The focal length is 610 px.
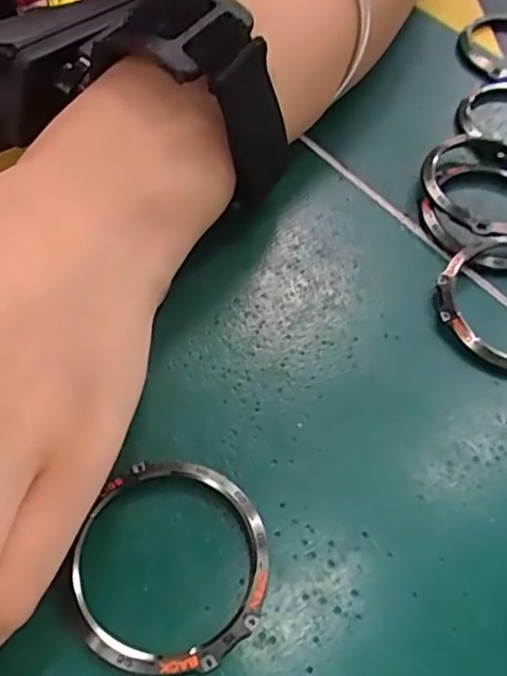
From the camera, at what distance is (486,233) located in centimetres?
19.9

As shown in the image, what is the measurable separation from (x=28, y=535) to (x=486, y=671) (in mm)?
103

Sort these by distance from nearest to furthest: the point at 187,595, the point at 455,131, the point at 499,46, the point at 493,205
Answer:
the point at 187,595, the point at 493,205, the point at 455,131, the point at 499,46

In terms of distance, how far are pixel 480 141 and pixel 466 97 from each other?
0.078 feet

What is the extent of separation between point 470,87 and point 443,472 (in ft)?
0.53

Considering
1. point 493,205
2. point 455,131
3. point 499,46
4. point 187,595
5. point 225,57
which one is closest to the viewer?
point 187,595

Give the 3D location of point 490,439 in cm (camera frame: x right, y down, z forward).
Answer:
(6.4, 2.7, 16.5)

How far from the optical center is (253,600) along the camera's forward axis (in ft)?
0.45

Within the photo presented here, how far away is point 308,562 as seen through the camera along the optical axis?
146 millimetres

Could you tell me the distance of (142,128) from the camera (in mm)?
163

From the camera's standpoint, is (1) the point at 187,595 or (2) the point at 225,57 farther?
(2) the point at 225,57

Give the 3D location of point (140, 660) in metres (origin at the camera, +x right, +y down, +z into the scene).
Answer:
(-0.024, 0.068, 0.130)

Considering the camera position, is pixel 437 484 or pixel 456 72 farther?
pixel 456 72

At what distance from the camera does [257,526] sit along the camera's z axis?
146 mm

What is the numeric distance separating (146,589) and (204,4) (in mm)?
154

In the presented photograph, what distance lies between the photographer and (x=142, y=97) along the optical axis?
0.543ft

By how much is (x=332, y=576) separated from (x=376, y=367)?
0.06 metres

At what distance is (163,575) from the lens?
142mm

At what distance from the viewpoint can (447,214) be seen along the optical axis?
8.00 inches

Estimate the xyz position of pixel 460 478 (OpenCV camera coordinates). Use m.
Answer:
(0.053, 0.036, 0.159)

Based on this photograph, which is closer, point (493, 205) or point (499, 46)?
point (493, 205)

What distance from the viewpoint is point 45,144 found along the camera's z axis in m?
0.16

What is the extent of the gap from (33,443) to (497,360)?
129 millimetres
